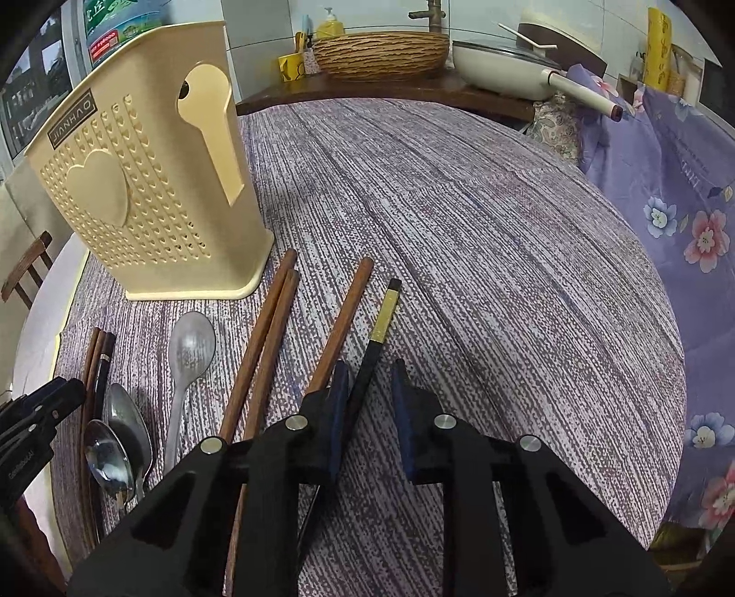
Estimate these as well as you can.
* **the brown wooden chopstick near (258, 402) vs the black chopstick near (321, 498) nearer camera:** The black chopstick
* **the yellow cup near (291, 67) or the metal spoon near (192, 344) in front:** The metal spoon
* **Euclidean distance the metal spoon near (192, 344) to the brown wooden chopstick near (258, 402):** 4.9 centimetres
